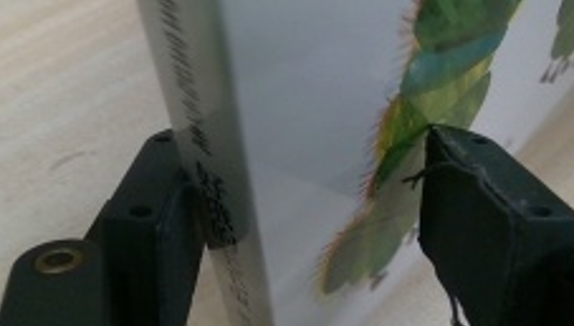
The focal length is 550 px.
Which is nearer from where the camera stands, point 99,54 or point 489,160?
point 489,160

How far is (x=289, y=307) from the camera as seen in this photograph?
110mm

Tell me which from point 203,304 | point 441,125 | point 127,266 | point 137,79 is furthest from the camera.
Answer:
point 137,79

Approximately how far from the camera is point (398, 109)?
0.101 meters

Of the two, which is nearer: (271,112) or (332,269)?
(271,112)

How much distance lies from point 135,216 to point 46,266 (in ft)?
0.042

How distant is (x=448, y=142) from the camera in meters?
0.094

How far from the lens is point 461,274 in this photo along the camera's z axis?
0.088 metres

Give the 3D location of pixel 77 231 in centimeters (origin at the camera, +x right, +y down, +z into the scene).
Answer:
(-5.3, 1.7, 13.8)

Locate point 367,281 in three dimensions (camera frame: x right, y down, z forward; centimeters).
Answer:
(2.0, 2.9, 13.6)

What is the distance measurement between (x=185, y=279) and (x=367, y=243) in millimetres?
44

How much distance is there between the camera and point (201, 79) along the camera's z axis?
0.071 m

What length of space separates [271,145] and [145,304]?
0.028 meters

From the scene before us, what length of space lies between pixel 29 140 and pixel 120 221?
0.289 ft

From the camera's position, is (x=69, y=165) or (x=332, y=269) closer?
(x=332, y=269)

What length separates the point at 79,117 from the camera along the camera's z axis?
151 mm

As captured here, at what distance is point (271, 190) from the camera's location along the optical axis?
8.5 centimetres

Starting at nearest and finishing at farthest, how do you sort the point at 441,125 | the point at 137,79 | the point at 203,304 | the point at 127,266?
the point at 127,266 < the point at 441,125 < the point at 203,304 < the point at 137,79

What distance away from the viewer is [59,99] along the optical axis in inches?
5.98

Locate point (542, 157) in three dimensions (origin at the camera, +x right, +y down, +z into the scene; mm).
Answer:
(86, -2, 187)

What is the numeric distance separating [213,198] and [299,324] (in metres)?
0.051

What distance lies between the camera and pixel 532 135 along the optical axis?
0.623ft

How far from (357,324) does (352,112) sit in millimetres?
78
